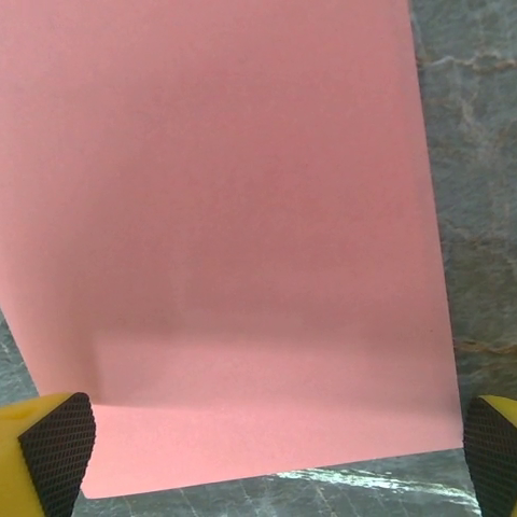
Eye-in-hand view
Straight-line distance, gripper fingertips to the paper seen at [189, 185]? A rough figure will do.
5 cm.
